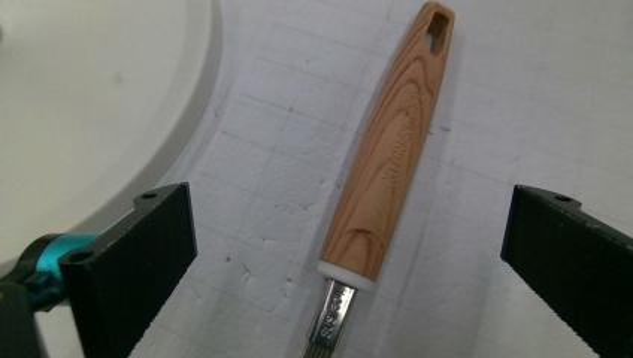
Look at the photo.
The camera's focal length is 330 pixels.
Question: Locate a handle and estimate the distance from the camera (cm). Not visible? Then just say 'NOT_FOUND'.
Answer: (388, 157), 11.2 cm

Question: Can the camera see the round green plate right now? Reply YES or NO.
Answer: NO

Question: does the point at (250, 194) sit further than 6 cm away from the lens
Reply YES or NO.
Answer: YES

